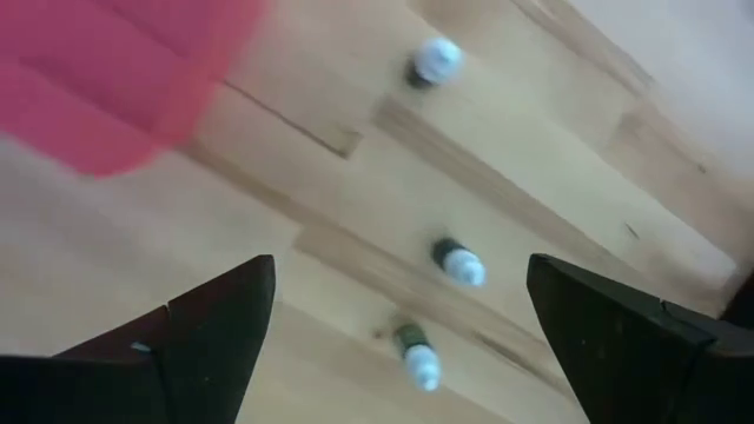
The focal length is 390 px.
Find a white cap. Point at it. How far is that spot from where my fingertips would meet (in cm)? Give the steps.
Where the fingertips would meet: at (412, 278), depth ≈ 10.9 cm
White cap: at (422, 359), depth ≈ 20.3 cm
Ahead = object depth − fingertip depth = 20.3 − 10.9 = 9.4 cm
Right of the fingertips ≈ 1.5 cm
Down from the fingertips ≈ 6.0 cm
Distance = √(ahead² + right² + down²) = √(9.4² + 1.5² + 6.0²) = 11.3 cm
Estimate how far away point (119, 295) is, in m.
0.210
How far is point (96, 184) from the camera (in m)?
0.198
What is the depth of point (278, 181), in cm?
21.1
